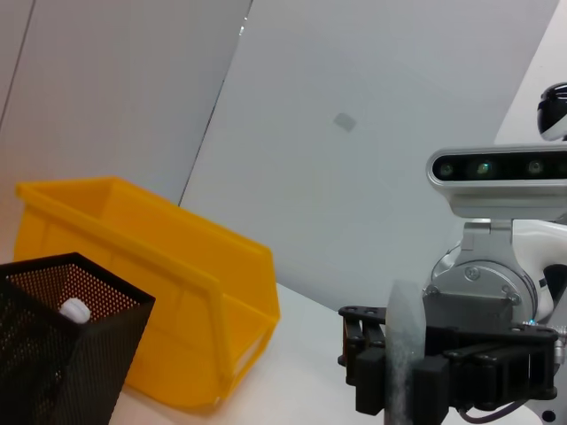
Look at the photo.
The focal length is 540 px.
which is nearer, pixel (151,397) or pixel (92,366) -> pixel (92,366)
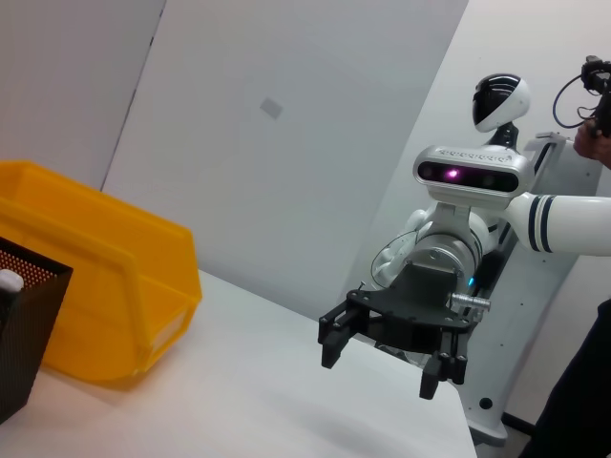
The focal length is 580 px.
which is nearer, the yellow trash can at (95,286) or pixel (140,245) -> yellow trash can at (95,286)
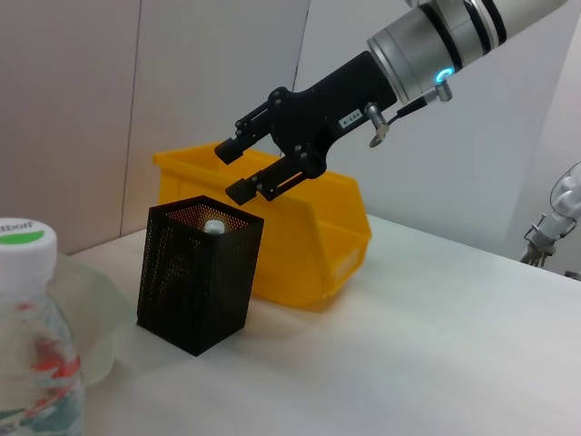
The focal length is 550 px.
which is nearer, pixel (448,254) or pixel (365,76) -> pixel (365,76)
